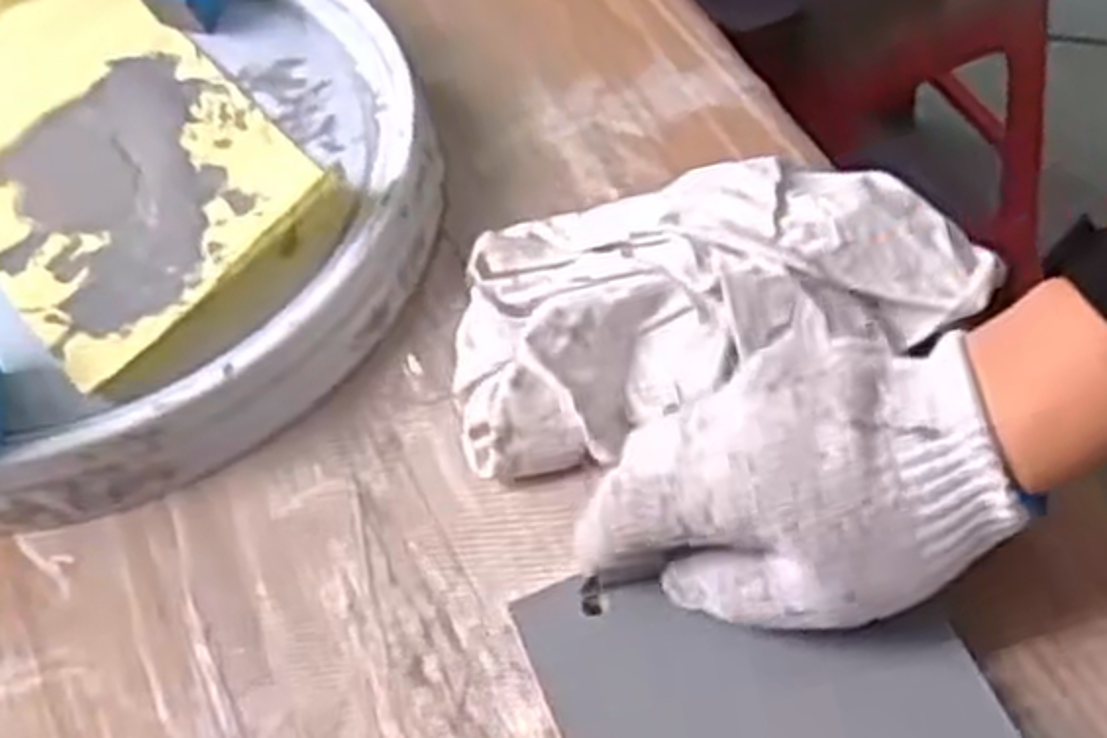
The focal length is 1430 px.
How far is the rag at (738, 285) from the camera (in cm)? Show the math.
Endpoints: (459, 423), (1001, 264)
Physical size ~ 20.9 cm
Size in the image = sqrt((1001 - 459)**2 + (423 - 264)**2) = 565 px
Distance = focal length * physical size / size in the image = 1430 * 20.9 / 565 = 52.9 cm
